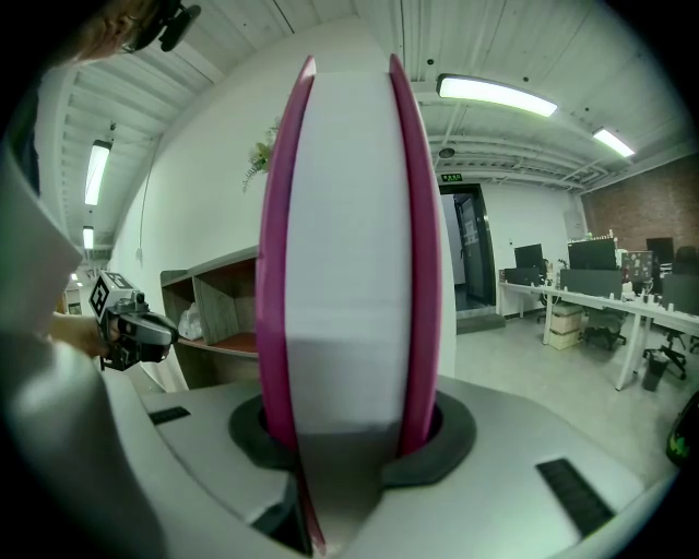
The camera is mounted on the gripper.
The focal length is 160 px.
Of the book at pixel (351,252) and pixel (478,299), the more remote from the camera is pixel (478,299).
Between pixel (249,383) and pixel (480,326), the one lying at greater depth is pixel (480,326).
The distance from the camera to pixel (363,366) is 0.056 m.
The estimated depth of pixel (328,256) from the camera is 0.057 m.
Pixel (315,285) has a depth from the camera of 0.056 m.
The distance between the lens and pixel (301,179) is 0.057 m.
